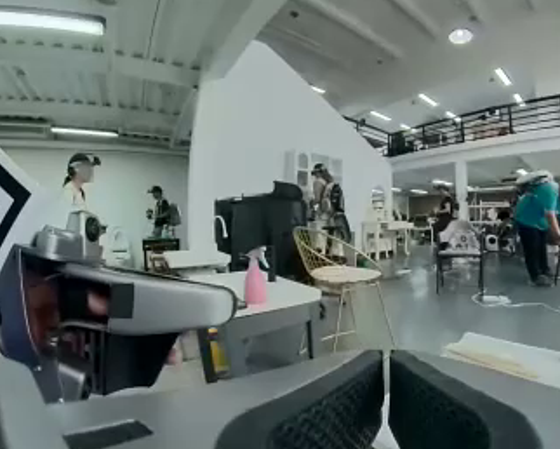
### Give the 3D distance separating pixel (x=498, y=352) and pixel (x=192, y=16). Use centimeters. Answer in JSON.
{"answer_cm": 310}

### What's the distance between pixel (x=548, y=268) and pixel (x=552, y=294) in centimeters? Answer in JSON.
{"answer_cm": 59}

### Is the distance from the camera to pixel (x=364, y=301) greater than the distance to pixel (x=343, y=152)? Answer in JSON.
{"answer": false}

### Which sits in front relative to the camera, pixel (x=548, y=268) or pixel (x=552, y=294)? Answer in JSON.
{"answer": "pixel (x=552, y=294)"}

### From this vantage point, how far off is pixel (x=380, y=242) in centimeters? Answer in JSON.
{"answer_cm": 477}

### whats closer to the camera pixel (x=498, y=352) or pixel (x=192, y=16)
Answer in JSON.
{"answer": "pixel (x=498, y=352)"}

